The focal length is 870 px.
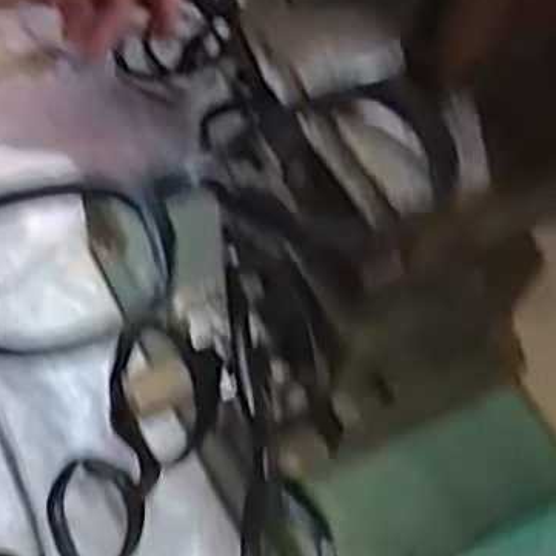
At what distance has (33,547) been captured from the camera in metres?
0.408

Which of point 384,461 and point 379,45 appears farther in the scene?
point 384,461

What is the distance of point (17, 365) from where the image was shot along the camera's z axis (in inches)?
14.76

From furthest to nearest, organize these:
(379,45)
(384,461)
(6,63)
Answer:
(6,63)
(384,461)
(379,45)

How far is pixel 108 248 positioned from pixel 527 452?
0.188 meters

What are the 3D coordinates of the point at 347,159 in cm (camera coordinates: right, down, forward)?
(1.6, -2.8, 21.9)

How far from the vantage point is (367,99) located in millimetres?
218

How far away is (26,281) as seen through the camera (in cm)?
39.1

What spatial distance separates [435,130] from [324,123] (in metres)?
0.029

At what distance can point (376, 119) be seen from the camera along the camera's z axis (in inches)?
8.60

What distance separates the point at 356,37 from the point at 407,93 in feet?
0.088

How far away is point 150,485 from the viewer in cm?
31.9

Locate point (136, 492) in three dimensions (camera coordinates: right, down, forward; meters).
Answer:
(-0.054, 0.081, 0.322)

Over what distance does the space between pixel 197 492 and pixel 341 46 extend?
0.189m

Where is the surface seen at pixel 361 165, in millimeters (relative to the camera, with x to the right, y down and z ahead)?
(19, -26, 213)

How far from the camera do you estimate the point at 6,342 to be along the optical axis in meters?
0.385

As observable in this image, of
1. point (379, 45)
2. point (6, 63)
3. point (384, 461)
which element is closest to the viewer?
point (379, 45)

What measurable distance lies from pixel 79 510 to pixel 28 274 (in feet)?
0.368

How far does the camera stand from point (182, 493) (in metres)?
0.343

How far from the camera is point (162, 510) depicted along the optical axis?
0.340 metres

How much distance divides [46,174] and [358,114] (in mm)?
238
